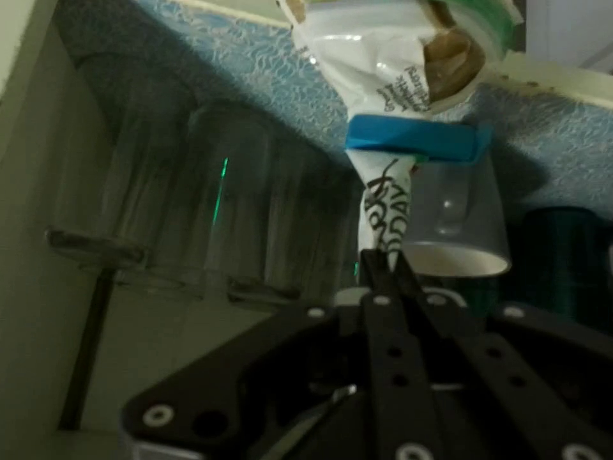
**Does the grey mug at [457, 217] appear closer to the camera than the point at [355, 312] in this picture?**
No

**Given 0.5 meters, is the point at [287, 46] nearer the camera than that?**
Yes

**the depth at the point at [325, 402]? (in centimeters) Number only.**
12.3

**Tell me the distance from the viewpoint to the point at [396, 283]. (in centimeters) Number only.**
14.1

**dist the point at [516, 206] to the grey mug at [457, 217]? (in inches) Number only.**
7.8

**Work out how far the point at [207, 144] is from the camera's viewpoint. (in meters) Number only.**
0.360

